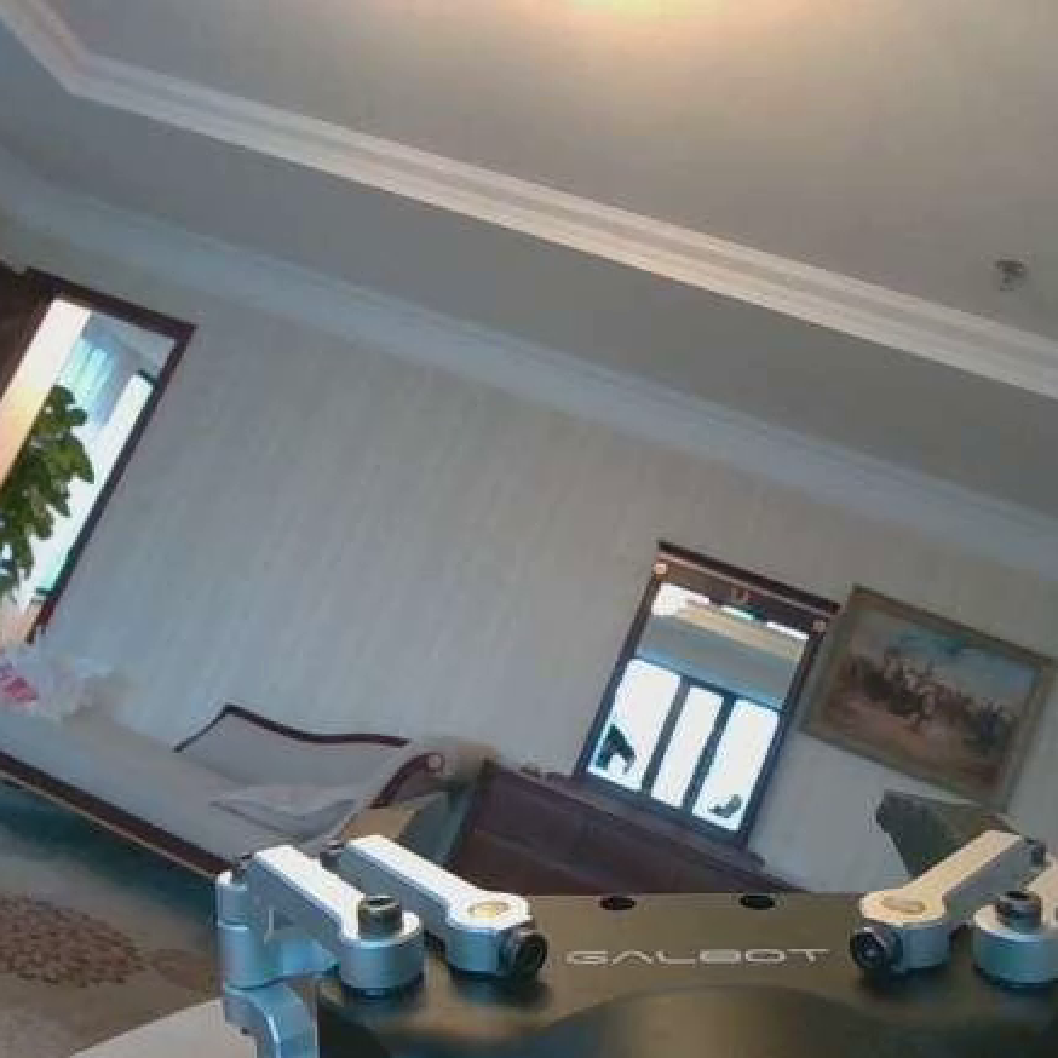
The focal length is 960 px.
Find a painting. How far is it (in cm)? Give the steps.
Location: (926, 691)
Edges: (818, 656), (1033, 737)
Size in pixels = sqrt((1033 - 818)^2 + (737 - 656)^2) = 230 px
Physical size ≈ 83.4 cm
Distance from the camera = focal length * physical size / size in pixels = 960 * 83.4 / 230 = 348.1 cm
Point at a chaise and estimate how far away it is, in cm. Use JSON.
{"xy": [151, 775], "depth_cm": 311.7}
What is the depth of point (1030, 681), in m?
3.540
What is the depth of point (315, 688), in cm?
382.0
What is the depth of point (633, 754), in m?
3.618
